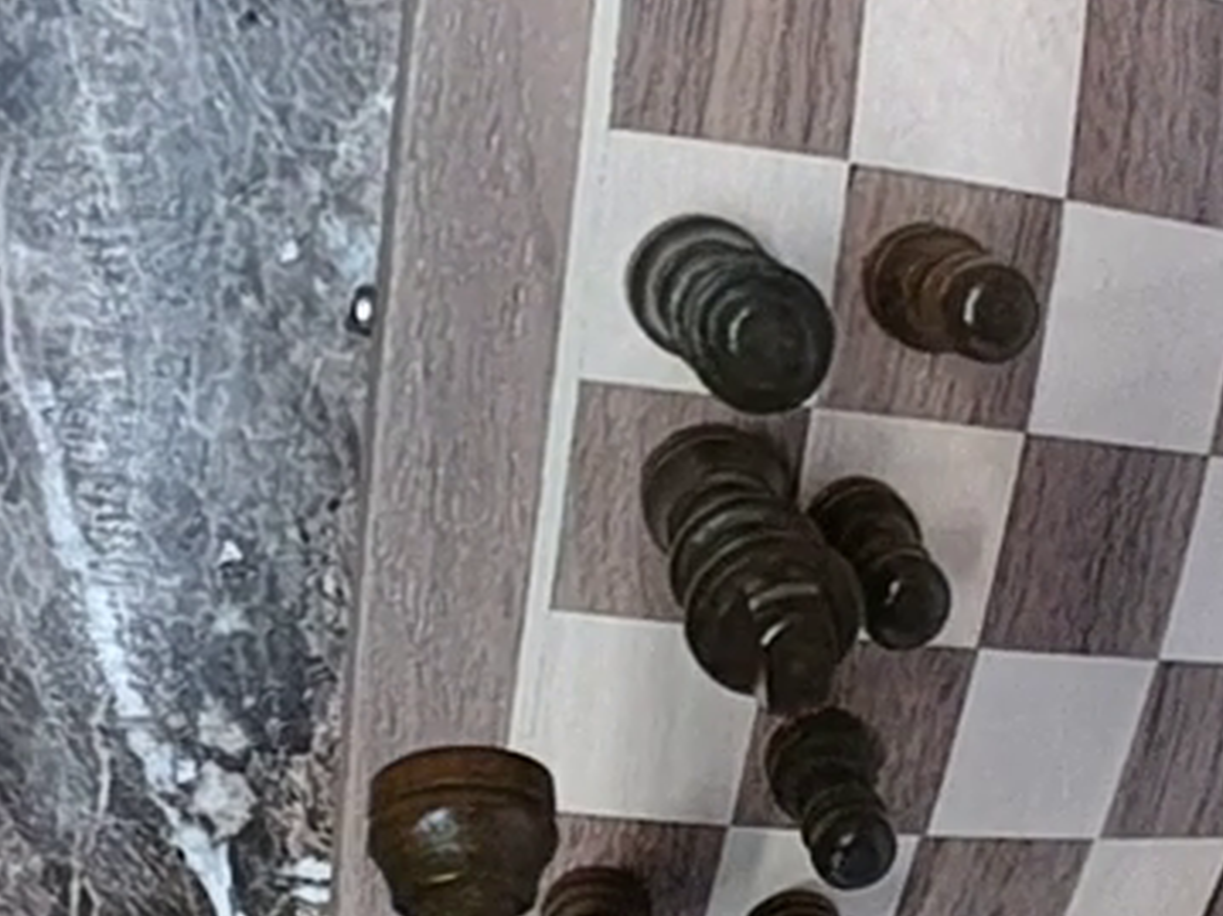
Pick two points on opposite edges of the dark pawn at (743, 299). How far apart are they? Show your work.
Actual size ≈ 1.1 cm
Edges: (688, 362), (776, 263)
Apparent size = √((776 − 688)² + (362 − 263)²) = 132 px
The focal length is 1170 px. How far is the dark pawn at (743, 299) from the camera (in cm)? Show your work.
Distance from the camera = focal length × actual size / apparent size = 1170 × 1.1 / 132 = 9.8 cm
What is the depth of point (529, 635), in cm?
15.1
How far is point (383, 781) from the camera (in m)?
0.10
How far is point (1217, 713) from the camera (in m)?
0.15
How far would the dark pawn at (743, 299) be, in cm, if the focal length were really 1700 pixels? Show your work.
Distance from the camera = focal length × actual size / apparent size = 1700 × 1.1 / 132 = 14.2 cm
